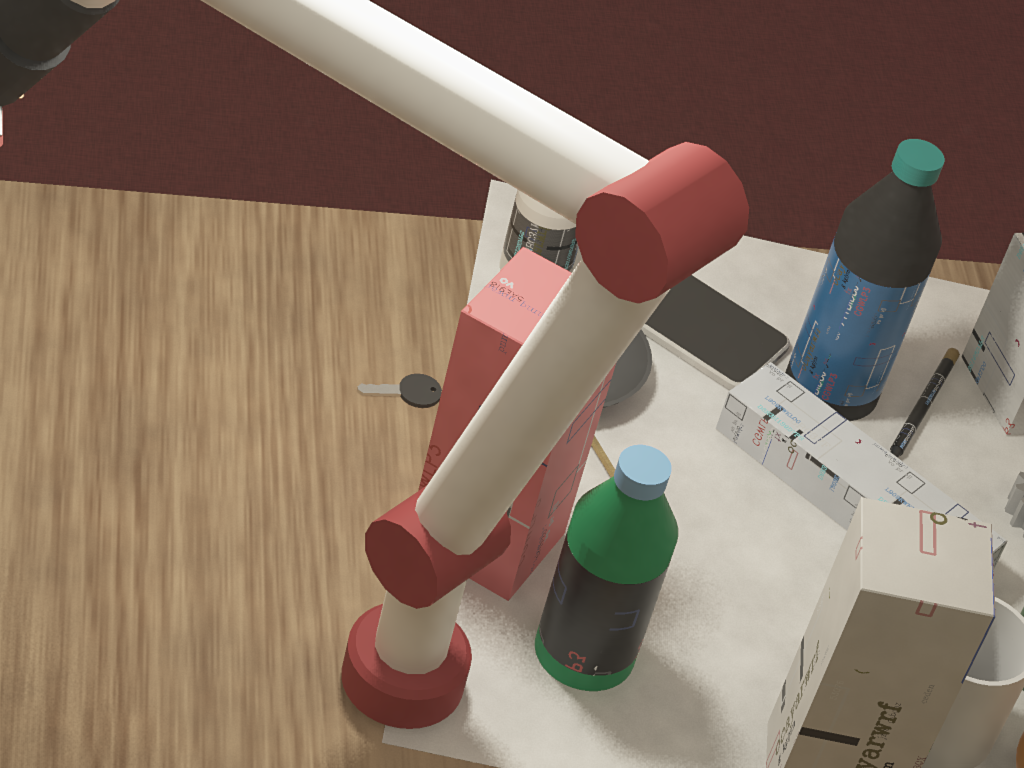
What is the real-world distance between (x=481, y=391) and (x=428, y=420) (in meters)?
0.191

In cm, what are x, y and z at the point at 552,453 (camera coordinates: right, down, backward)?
(2.3, 4.0, -150.7)

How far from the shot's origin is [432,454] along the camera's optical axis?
5.104 ft

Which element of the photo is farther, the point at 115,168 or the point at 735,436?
the point at 115,168

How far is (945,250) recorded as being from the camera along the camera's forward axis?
3216mm

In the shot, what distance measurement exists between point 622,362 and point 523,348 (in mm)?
448

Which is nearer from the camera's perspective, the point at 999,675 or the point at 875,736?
the point at 875,736

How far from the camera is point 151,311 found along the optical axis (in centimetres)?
171.3

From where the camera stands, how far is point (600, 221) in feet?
3.931

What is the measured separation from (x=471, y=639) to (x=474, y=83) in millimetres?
432

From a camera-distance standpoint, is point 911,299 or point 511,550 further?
point 911,299

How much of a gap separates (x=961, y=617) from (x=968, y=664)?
3.8 centimetres

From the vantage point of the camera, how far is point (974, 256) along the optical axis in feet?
10.559

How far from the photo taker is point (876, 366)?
1.727 m

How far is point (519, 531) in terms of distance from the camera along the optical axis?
1.554 m

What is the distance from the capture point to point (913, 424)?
1758 mm

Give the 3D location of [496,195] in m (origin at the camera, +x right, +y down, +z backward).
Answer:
(-0.011, -0.132, -1.856)
